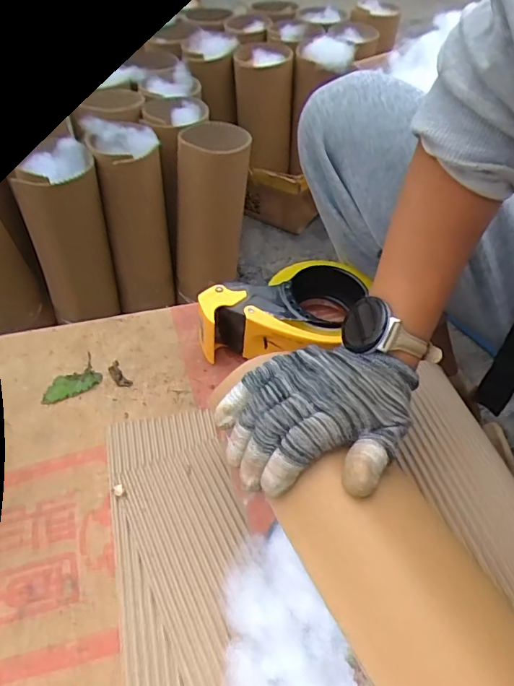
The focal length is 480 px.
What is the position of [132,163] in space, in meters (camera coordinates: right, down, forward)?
(-0.140, -0.202, 0.542)

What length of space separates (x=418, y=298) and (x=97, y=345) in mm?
292

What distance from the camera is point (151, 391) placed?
432 millimetres

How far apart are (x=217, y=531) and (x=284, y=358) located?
13.4cm

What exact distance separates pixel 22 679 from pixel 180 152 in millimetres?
516

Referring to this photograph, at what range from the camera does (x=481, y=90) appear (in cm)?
26.5

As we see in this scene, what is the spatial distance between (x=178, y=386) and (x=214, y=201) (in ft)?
1.044

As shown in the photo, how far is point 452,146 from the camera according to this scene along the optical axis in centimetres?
28.3

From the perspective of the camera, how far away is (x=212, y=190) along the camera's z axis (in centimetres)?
63.2

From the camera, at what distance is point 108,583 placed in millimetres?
331

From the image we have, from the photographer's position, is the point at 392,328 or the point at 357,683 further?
the point at 392,328

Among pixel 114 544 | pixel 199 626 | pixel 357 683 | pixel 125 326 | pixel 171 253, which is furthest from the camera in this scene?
pixel 171 253

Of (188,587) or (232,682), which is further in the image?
(188,587)

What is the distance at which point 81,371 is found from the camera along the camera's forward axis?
0.435 metres

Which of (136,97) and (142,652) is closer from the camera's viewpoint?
(142,652)

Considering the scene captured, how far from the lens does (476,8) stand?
0.890 feet

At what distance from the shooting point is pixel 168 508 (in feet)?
1.184

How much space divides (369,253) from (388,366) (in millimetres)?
143

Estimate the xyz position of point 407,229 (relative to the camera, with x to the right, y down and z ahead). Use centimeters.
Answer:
(9.9, -7.5, 31.7)

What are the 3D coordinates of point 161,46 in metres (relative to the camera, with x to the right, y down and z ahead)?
(-0.133, -0.412, 0.671)

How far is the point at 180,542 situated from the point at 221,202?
1.522ft

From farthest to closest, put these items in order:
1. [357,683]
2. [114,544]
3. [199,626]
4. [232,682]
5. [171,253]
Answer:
[171,253]
[114,544]
[199,626]
[232,682]
[357,683]

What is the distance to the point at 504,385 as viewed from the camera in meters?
0.465
